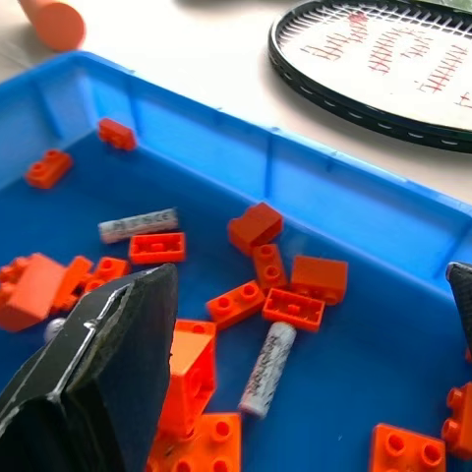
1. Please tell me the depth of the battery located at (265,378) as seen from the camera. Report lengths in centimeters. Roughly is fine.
17 centimeters
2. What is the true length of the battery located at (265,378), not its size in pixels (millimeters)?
43 millimeters
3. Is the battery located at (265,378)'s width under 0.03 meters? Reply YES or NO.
YES
